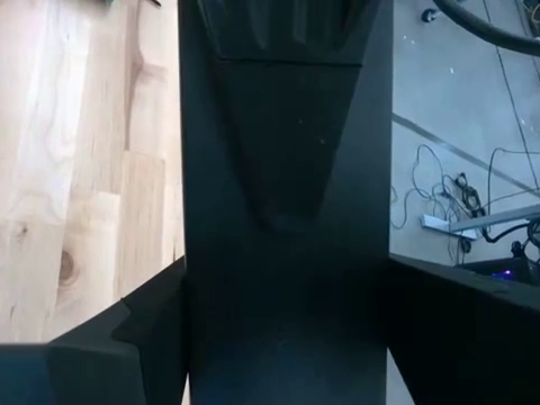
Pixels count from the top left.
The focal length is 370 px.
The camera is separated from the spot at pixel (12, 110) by 11.4 in.
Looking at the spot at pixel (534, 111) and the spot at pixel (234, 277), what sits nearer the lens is the spot at pixel (234, 277).
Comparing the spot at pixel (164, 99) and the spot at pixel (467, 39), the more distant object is the spot at pixel (467, 39).
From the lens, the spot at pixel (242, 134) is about 3.1 in away.
